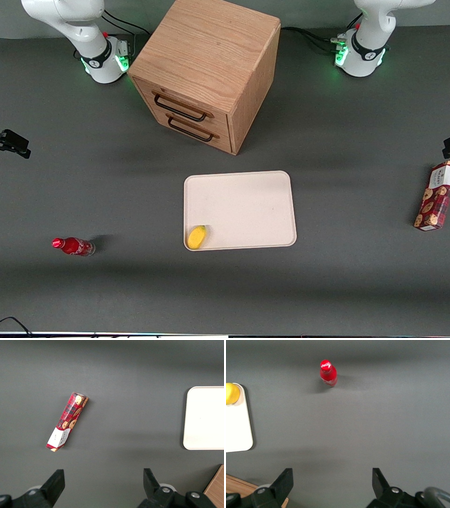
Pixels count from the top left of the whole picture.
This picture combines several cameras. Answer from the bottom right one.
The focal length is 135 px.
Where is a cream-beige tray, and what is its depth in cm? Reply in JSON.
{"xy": [238, 431], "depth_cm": 52.9}
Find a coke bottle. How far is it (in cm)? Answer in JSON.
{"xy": [328, 373], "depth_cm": 36.6}
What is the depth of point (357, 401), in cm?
52.4
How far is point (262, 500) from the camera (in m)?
0.083
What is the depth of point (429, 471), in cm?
55.6
